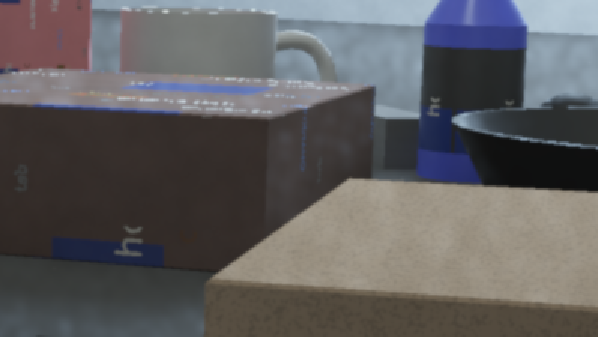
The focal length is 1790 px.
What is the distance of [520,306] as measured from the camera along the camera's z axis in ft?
1.039

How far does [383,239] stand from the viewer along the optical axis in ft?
1.248

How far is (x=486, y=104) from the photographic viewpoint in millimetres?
980

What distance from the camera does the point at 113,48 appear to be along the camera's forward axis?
7.190ft

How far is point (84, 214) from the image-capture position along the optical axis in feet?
2.254

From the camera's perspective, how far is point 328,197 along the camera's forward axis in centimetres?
44.4
